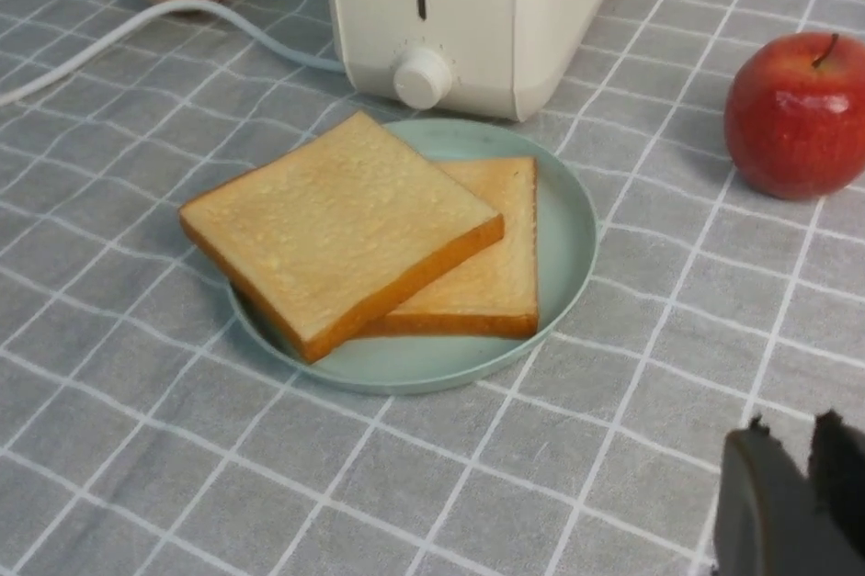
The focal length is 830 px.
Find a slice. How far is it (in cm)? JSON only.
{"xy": [342, 225], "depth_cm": 39.9}
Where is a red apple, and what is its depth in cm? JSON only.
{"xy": [812, 92], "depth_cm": 39.6}
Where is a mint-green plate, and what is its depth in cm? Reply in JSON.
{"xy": [379, 366], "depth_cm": 38.3}
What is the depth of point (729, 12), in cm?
57.2
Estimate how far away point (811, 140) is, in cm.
39.9
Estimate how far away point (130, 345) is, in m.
0.404
